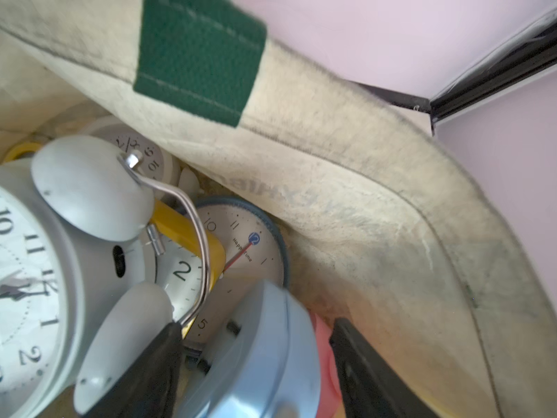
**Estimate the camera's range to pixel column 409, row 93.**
48.1 cm or so.

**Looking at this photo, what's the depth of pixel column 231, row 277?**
20.1 cm, roughly.

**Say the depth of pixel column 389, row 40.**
I'd say 36.3 cm.

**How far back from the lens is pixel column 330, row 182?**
Somewhere near 12.2 cm.

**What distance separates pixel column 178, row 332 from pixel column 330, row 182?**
Just about 9.4 cm.

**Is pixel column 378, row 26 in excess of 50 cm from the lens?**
No.

